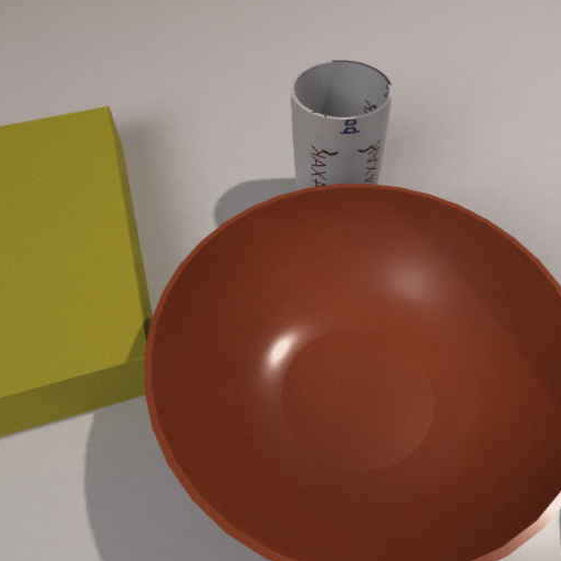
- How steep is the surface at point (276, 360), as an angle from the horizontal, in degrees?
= 12
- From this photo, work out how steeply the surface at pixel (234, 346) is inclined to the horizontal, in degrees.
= 45
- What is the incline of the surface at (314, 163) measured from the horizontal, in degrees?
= 89
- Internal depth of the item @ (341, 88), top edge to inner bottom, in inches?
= 3.4
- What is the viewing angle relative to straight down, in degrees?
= 37
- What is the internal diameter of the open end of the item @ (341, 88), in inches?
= 2.1
